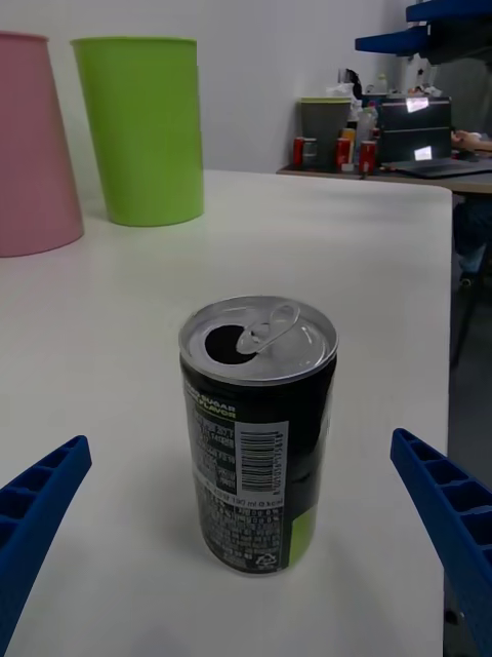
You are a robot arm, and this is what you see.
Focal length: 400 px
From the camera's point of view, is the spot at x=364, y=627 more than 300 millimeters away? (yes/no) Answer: No.
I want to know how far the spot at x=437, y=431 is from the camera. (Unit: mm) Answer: 232 millimeters.
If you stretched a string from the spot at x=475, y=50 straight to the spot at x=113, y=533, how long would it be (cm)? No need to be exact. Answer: 59 centimeters.
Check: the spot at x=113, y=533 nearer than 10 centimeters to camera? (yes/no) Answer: No.
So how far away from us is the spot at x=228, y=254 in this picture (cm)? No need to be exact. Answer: 48 centimeters.
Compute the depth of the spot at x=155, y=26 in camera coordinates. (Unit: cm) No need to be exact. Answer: 78 centimeters.
